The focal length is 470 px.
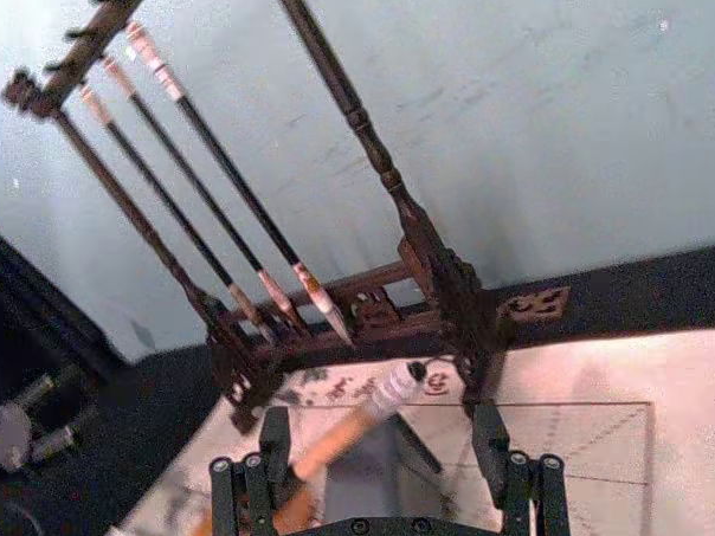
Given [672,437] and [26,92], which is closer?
[672,437]

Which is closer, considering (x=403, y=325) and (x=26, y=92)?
(x=403, y=325)

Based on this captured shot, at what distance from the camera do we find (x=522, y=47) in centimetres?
30.8

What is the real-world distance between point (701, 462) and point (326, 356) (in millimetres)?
340

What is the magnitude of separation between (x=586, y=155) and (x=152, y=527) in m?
0.48

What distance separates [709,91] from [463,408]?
0.801 feet

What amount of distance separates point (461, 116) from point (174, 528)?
415 mm

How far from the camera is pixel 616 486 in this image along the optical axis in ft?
0.73

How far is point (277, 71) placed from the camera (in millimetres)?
403

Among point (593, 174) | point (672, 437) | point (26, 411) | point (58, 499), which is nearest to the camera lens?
point (672, 437)

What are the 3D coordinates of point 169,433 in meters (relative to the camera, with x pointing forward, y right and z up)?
(0.560, -0.227, -0.201)

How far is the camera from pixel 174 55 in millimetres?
442

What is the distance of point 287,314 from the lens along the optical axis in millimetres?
387

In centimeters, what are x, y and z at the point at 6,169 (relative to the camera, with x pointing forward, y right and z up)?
(72.4, -54.6, 15.3)

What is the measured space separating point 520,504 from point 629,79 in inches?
11.01

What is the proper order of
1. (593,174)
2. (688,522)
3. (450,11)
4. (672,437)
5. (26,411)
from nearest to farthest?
(688,522), (672,437), (450,11), (593,174), (26,411)

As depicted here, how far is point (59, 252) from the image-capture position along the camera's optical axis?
32.17 inches

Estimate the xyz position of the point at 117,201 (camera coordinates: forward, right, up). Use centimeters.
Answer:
(40.4, -20.8, 5.7)

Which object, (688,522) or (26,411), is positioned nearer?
(688,522)

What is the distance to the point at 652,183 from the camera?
0.32 metres

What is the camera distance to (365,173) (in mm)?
426

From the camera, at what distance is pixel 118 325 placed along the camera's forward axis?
90.3cm

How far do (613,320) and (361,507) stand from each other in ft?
0.70
